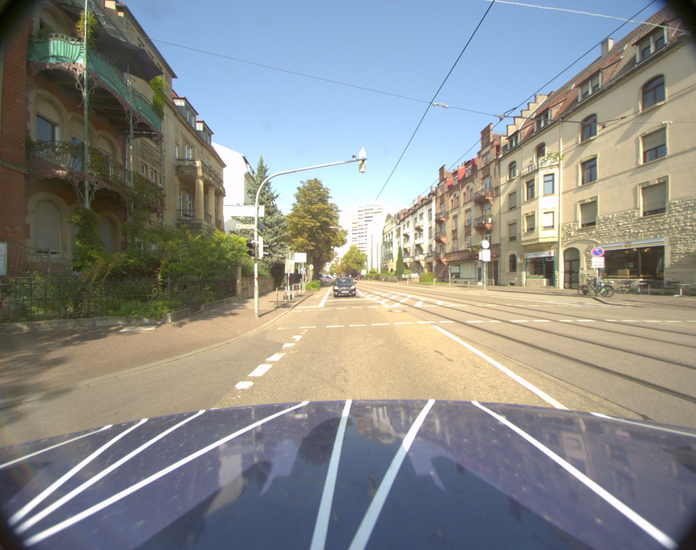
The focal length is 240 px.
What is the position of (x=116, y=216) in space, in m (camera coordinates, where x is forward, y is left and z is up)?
(12.88, 12.24, 3.23)

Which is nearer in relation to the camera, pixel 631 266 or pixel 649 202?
pixel 649 202

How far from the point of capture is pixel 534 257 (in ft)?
79.3

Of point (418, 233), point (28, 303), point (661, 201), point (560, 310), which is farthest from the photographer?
point (418, 233)

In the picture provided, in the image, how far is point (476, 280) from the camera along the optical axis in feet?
113

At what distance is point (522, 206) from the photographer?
2453cm

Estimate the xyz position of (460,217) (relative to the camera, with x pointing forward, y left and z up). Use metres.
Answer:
(37.46, -17.01, 9.28)

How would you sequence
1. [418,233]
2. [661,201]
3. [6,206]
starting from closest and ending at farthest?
1. [6,206]
2. [661,201]
3. [418,233]

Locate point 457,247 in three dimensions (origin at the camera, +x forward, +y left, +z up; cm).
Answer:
(3855, -1708, 478)

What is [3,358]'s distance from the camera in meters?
4.84

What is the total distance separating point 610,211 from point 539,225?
4.84 m

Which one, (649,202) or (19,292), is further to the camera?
(649,202)

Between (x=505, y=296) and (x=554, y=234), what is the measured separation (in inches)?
319

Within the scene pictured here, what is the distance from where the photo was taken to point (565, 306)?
1321 centimetres

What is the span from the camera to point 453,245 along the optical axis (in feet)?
129

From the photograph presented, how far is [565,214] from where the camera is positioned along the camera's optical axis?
70.2 ft

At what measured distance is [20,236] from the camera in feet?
28.2

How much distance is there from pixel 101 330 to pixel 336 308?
8.28 metres

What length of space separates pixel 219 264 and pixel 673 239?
2637 cm

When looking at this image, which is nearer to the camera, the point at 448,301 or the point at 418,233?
the point at 448,301

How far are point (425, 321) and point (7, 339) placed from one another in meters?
11.3

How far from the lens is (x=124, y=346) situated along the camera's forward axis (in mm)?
5756

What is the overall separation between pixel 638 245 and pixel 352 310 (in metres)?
20.3
